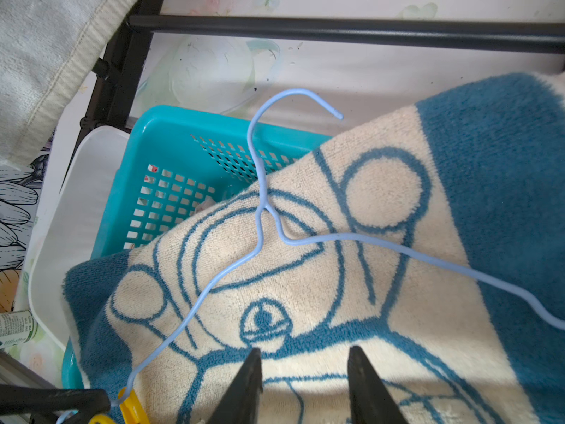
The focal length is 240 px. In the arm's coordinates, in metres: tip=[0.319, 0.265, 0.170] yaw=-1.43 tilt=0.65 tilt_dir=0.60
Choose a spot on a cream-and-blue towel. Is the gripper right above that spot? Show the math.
Cream-and-blue towel: at (481, 177)
Spot straight below the gripper: (333, 320)
Gap right in the picture ~ 0.073 m
Gap up in the picture ~ 0.071 m
Picture right, in the arm's axes = (cos(yaw), sin(yaw)) = (cos(-1.43), sin(-1.43)) = (0.140, -0.990)
Picture up, in the arm's axes = (-sin(yaw), cos(yaw)) = (0.990, 0.140)
Move = gap right * picture right + gap up * picture up = 0.073 * (0.140, -0.990) + 0.071 * (0.990, 0.140) = (0.081, -0.062) m
New position = tip + move = (0.319, 0.265) + (0.081, -0.062) = (0.400, 0.203) m
Length of the move = sqrt(0.081**2 + (-0.062)**2) = 0.102 m
Lined up (within 0.02 m)? 0.102 >= 0.02, so no
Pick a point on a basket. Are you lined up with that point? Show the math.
Basket: at (186, 161)
Spot straight below the gripper: (333, 320)
Gap right in the picture ~ -0.165 m
Gap up in the picture ~ 0.125 m
Picture right, in the arm's axes = (cos(yaw), sin(yaw)) = (cos(-1.43), sin(-1.43)) = (0.140, -0.990)
Picture up, in the arm's axes = (-sin(yaw), cos(yaw)) = (0.990, 0.140)
Move = gap right * picture right + gap up * picture up = -0.165 * (0.140, -0.990) + 0.125 * (0.990, 0.140) = (0.101, 0.181) m
New position = tip + move = (0.319, 0.265) + (0.101, 0.181) = (0.420, 0.446) m
Length of the move = sqrt(0.101**2 + 0.181**2) = 0.207 m
Lined up (within 0.02 m)? 0.207 >= 0.02, so no
